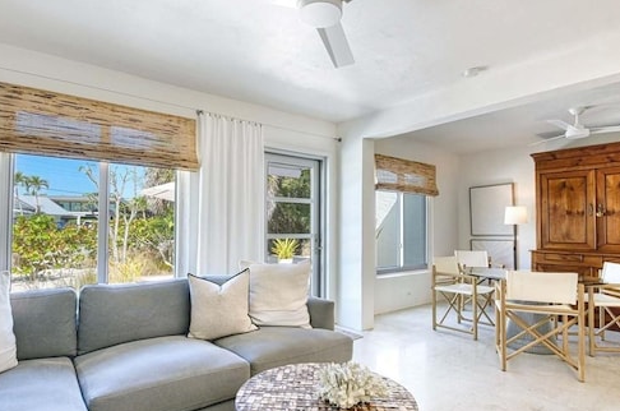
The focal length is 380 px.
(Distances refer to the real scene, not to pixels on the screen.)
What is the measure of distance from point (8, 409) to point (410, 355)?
3.10 metres

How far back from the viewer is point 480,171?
6542 millimetres

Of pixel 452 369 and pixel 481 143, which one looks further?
pixel 481 143

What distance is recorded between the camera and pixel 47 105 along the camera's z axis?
111 inches

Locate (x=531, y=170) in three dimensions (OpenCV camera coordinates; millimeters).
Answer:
(3302, -523, 5919)

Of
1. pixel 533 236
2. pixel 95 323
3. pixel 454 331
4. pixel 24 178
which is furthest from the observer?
pixel 533 236

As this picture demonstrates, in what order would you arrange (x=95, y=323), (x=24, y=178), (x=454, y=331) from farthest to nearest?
(x=454, y=331), (x=24, y=178), (x=95, y=323)

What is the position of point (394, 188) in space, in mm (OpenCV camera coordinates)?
(1197, -243, 5527)

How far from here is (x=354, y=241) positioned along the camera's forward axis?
181 inches

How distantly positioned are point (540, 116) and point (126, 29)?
4350 millimetres

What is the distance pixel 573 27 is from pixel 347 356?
265 centimetres

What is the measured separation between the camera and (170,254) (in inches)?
139

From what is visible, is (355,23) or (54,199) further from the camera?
(54,199)

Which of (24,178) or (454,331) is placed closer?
(24,178)

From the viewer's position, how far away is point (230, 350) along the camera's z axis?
250 cm

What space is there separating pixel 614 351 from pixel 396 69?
11.2ft

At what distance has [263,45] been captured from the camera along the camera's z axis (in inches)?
107

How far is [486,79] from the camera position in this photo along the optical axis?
3339 millimetres

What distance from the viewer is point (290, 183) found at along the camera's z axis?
4.60 metres

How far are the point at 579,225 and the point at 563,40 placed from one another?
124 inches

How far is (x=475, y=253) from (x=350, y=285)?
193 centimetres

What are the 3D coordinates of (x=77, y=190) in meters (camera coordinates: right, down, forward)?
(-1.92, -0.12, 3.08)

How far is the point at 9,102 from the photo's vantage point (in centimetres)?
267
